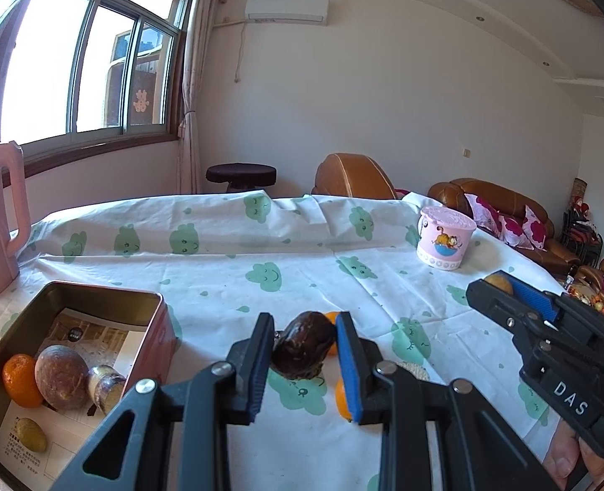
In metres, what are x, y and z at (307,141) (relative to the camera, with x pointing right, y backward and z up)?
(0.055, -2.329, 1.004)

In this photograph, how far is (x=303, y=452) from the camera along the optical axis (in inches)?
4.86

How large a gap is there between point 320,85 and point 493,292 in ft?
8.27

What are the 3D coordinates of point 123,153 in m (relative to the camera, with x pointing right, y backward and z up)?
(-1.154, -1.284, 0.609)

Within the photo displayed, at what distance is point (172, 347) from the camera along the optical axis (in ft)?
0.60

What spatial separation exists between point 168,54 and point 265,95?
103.2cm

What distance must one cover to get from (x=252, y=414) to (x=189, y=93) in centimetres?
239.8

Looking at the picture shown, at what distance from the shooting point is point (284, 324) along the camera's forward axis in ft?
0.77

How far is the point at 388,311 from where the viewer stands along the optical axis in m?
0.26

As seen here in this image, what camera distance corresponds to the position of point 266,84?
6.848 feet

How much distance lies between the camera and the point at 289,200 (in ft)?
1.41

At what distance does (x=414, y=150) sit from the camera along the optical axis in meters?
2.33

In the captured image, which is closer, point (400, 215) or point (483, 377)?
point (483, 377)

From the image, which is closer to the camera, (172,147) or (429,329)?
(429,329)

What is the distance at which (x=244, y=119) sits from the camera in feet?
7.28

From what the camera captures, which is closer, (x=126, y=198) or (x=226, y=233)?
(x=226, y=233)

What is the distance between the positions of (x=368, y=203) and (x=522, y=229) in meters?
2.65

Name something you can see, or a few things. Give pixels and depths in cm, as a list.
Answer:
- matching armchair [353, 176]: 133.1 cm
